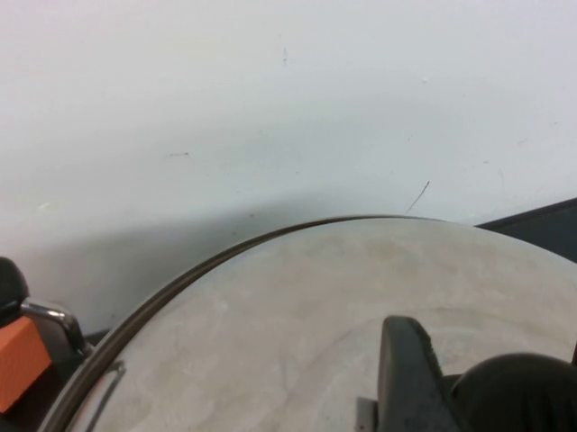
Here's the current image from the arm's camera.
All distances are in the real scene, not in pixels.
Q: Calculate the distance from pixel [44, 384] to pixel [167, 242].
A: 0.106 m
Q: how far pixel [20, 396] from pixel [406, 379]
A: 0.282 m
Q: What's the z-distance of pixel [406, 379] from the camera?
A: 0.085 m
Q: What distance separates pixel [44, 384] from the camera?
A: 0.309 m
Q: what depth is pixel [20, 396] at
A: 0.302 m
